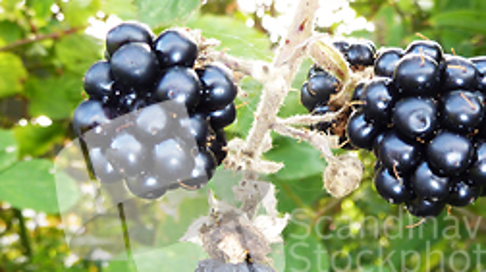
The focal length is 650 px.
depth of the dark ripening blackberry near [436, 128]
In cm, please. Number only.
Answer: 8.8
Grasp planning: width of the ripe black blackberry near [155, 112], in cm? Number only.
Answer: 2.0
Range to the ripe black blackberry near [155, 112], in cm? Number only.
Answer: 7.6
